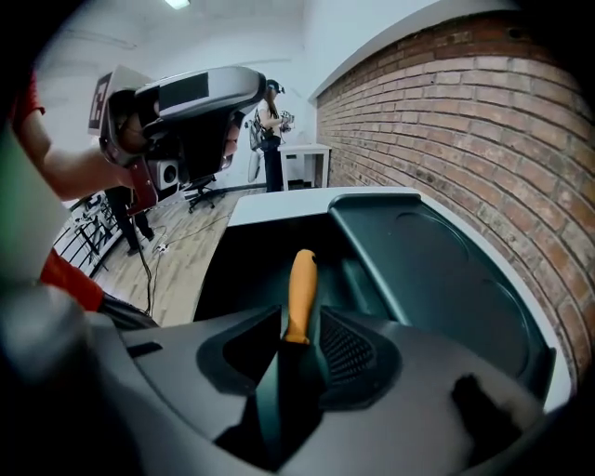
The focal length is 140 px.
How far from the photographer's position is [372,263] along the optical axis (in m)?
0.091

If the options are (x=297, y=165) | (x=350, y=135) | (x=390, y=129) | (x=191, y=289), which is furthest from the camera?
(x=297, y=165)

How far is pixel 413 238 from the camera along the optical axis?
0.351ft

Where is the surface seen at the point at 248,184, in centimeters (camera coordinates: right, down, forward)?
(-95.6, -101.4, 251.3)

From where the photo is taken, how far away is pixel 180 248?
125.5 centimetres

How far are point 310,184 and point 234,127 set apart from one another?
8.907 ft

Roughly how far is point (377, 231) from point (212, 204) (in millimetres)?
2408

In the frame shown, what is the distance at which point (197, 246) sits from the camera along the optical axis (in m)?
1.282

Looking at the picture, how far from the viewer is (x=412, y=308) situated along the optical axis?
0.065m

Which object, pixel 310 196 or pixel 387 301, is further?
pixel 310 196

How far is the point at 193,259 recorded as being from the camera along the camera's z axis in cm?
113.3

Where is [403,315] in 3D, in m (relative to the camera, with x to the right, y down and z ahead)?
(0.060, 0.045, 0.063)

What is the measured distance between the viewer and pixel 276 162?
1670mm

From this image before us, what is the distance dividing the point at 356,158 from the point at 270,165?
1.136 m

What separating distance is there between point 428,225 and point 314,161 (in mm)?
2596

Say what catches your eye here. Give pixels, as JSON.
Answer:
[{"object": "screwdriver", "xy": [300, 292]}, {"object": "container", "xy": [437, 278]}]

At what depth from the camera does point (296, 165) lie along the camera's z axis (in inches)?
95.51
